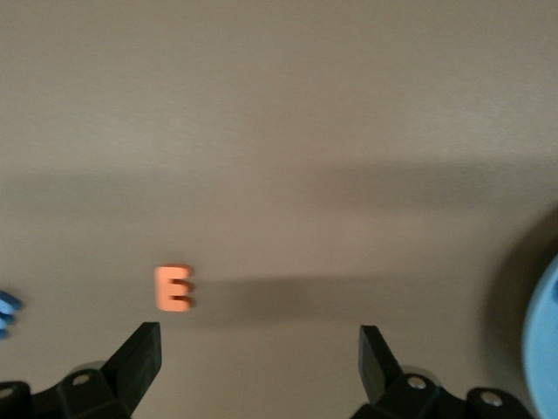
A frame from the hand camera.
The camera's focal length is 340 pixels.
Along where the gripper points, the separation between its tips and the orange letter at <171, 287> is 7 cm.
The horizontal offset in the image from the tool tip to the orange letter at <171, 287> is 6 cm left.
